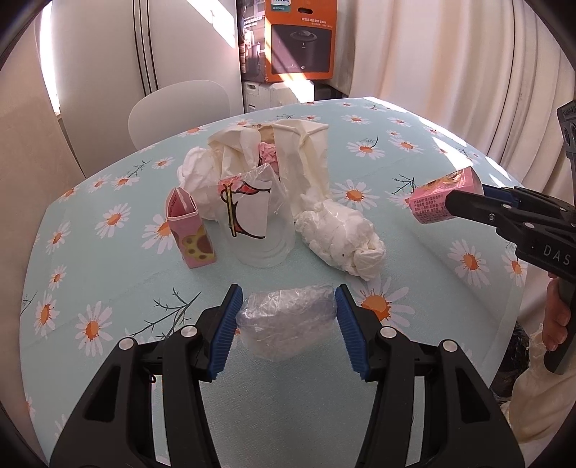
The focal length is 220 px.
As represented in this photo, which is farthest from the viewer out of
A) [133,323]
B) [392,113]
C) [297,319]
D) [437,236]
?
[392,113]

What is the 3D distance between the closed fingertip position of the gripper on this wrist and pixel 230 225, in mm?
62

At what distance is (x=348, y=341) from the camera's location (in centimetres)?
8.8

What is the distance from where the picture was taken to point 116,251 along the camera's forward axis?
0.187 meters

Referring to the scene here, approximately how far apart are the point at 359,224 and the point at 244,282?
0.097 meters

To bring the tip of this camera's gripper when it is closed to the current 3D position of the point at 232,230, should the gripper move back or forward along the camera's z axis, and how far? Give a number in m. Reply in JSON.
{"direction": "forward", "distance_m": 0.026}

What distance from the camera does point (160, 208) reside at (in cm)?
23.1

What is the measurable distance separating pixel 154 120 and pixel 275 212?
2.452 feet

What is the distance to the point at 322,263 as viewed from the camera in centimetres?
18.2

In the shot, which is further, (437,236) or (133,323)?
(437,236)

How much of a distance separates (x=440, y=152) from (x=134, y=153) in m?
0.617

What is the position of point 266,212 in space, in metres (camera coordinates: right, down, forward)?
(-0.015, -0.016, 0.159)

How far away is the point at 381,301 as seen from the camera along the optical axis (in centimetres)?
15.6

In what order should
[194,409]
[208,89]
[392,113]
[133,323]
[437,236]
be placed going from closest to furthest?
[194,409], [133,323], [437,236], [392,113], [208,89]

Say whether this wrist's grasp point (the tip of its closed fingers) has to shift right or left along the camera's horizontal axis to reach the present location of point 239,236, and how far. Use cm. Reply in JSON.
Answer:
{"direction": "left", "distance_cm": 3.5}

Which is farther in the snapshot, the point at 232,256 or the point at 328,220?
the point at 232,256

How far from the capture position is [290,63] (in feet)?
2.755

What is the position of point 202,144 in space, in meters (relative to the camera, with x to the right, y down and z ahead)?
(-0.148, -0.157, 0.345)

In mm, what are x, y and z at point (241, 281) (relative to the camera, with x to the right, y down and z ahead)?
(-37, 38, 171)

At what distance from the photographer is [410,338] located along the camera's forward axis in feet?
0.440

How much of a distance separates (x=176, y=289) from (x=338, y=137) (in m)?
0.338

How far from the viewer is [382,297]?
15.9cm

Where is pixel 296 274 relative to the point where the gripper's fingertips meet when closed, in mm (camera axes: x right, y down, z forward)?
(8, -3, 45)

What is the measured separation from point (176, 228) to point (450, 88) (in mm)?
995

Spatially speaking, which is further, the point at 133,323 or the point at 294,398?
the point at 133,323

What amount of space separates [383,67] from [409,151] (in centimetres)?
82.4

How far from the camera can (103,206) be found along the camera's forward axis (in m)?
0.241
